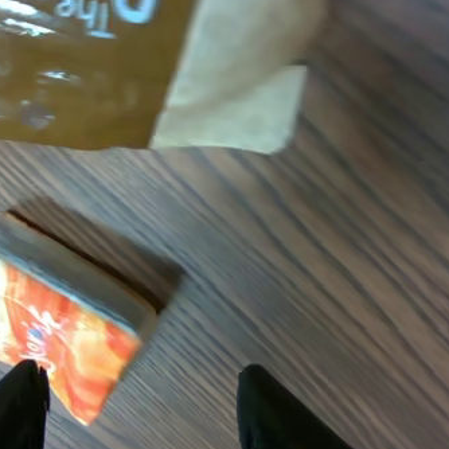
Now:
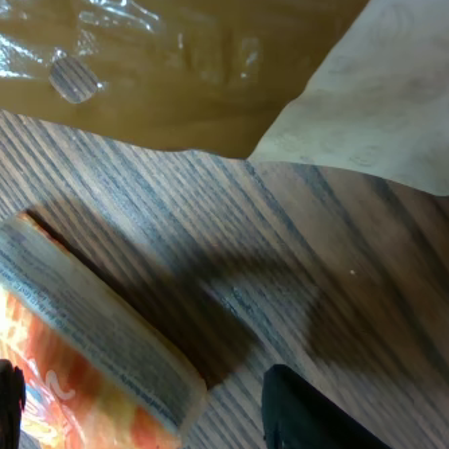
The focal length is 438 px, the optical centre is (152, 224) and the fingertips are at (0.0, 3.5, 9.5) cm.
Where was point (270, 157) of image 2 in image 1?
[162, 144]
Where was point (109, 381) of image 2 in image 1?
[85, 308]
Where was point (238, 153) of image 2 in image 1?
[141, 145]
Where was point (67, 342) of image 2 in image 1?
[53, 288]
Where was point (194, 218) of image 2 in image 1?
[127, 194]
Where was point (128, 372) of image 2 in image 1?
[97, 302]
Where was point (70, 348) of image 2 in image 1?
[56, 292]
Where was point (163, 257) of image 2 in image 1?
[110, 224]
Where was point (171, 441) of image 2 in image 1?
[133, 341]
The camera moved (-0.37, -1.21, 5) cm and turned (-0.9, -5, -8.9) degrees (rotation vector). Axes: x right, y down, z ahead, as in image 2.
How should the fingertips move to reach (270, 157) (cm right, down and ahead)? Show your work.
Match in image 1: (162, 144)
Lens distortion: small
With the camera's turn undone = (162, 144) rotated by (0.9, 5, 8.9) degrees = (213, 142)
Disparity in x = 213 - 270 = -57 px
Pixels from centre = 213 - 152 = 61 px
Depth = (focal length * move right - pixels from centre * move ahead) / disparity = (438 * (-0.37) - 61 * 5) / (-57) = (-162.06 - 305) / (-57) = -467.06 / (-57) = 8.2 cm
Right of the camera = (x - centre x) * depth / focal length = (270 - 152) * 8.2 / 438 = 2.2 cm
Down from the camera = (y - centre y) * depth / focal length = (157 - 224) * 8.2 / 438 = -1.3 cm
Offset = (right, down, depth) - fingertips = (2.2, -1.3, 8.2) - (0.0, 3.5, 9.5) = (2.2, -4.8, -1.3) cm
If I closed now, would that point be between the fingertips? no
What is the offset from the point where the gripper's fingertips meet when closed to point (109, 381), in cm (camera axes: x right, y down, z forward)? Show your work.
Match in image 1: (85, 308)
Lens distortion: small
With the camera's turn undone = (85, 308) rotated by (0.9, 5, 8.9) degrees = (112, 292)
Disparity in y = 292 - 381 = -89 px
Pixels from centre = 292 - 224 = 68 px
Depth = (focal length * move down - pixels from centre * move ahead) / disparity = (438 * (-1.21) - 68 * 5) / (-89) = (-529.98 - 340) / (-89) = -869.98 / (-89) = 9.8 cm
Right of the camera = (x - centre x) * depth / focal length = (109 - 152) * 9.8 / 438 = -1.0 cm
Down from the camera = (y - centre y) * depth / focal length = (381 - 224) * 9.8 / 438 = 3.5 cm
Offset = (right, down, depth) - fingertips = (-1.0, 3.5, 9.8) - (0.0, 3.5, 9.5) = (-1.0, 0.0, 0.3) cm
If I closed now, would that point be between the fingertips? yes
